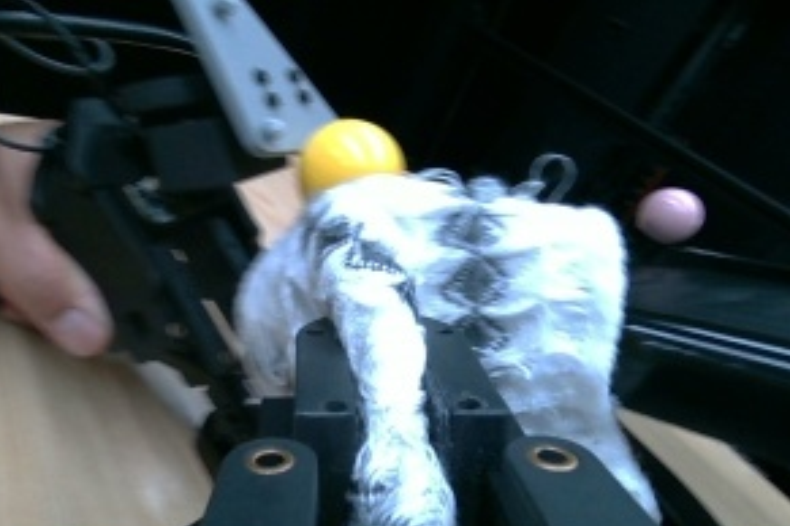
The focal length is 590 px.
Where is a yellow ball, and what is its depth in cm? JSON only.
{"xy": [348, 153], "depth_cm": 16.1}
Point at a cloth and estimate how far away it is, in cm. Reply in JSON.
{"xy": [403, 389], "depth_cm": 8.5}
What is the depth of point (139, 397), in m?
0.250
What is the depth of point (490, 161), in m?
1.443
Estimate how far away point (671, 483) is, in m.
0.357
